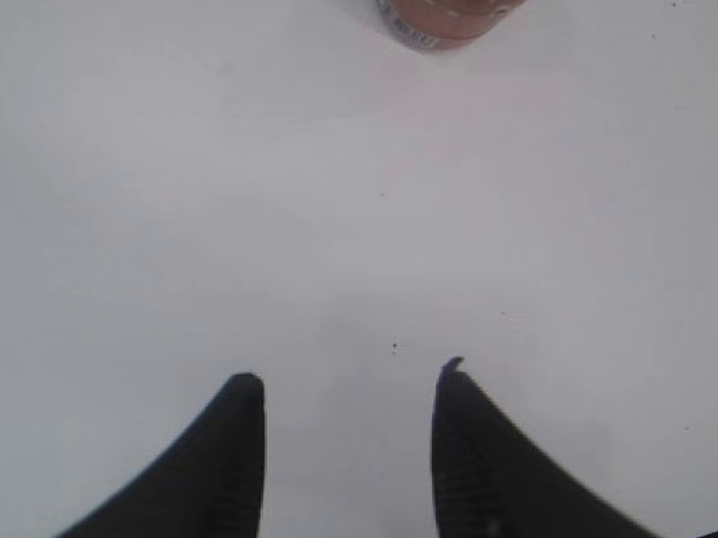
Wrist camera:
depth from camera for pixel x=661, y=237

30.7 centimetres

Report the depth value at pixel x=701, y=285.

31.2 centimetres

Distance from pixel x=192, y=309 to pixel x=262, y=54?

11.1 centimetres

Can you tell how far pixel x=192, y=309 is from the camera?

28.0 centimetres

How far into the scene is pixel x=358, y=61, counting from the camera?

28.0 centimetres

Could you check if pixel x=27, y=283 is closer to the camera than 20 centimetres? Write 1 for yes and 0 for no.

0

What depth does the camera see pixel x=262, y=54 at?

27.4 centimetres

